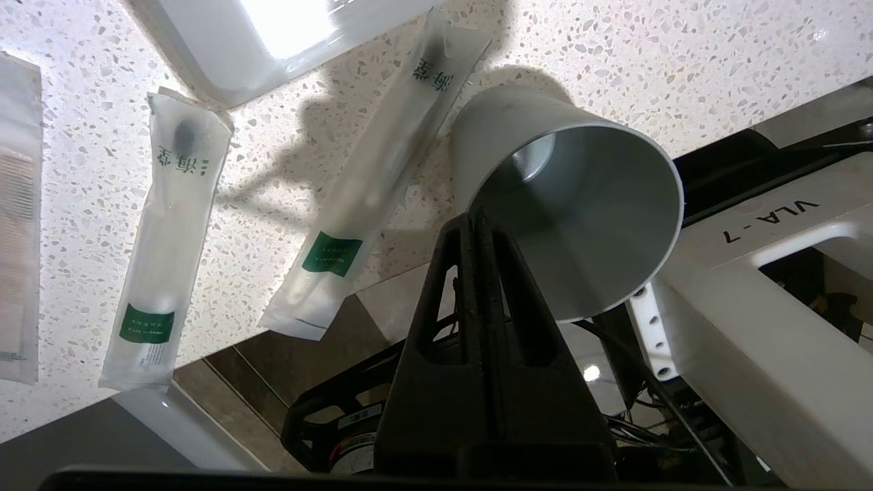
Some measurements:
Horizontally, relative to the green label, is the pale grey cup left or right in the picture? Answer in JSON. Answer: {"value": "right"}
At a 11 mm opening, is the green label too wide for the gripper fingers? Answer in JSON. Answer: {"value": true}
With the green label as the fixed target, is the pale grey cup moved down or up in the image? Answer in JSON. Answer: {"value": "down"}
